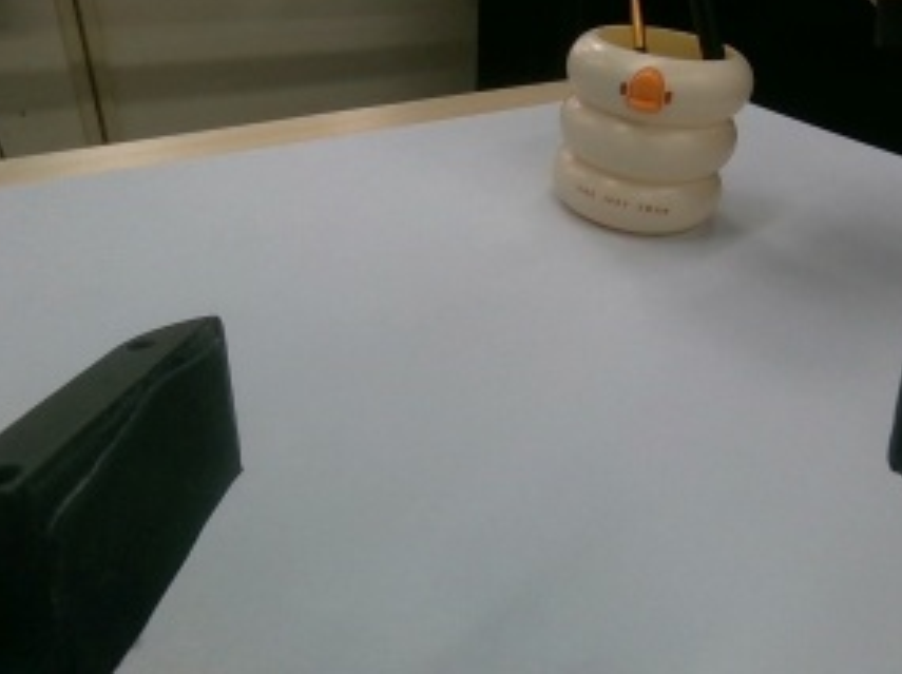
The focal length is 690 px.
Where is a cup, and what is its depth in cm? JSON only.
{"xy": [653, 102], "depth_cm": 34.5}
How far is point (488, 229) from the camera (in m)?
0.383
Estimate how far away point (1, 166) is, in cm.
43.8
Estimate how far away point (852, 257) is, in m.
0.398
